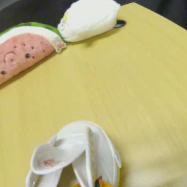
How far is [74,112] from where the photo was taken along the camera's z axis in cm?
35.8

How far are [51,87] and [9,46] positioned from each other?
0.642 feet

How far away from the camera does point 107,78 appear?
393mm

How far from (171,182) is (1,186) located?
1.098ft

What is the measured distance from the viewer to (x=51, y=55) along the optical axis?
1.793 ft

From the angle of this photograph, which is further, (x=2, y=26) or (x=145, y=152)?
(x=2, y=26)

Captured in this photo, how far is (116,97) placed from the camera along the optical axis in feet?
1.14

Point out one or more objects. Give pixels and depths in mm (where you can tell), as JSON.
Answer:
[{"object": "wooden table", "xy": [180, 112], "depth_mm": 277}, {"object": "white shoe", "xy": [66, 157]}, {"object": "white plush", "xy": [89, 18], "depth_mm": 440}, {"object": "watermelon-slice plush", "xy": [15, 53], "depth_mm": 458}]

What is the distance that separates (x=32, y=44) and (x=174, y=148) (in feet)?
1.51

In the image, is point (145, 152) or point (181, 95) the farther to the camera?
point (181, 95)

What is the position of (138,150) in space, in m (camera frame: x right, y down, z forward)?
(0.072, 0.103, 0.257)

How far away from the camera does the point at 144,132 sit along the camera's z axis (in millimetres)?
276

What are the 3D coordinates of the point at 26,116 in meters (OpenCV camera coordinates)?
(-0.164, 0.062, 0.398)

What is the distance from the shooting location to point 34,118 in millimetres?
385

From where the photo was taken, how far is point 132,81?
1.191 ft

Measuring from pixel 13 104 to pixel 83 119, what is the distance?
236 mm

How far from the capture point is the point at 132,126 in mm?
292

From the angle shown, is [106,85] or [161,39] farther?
[161,39]
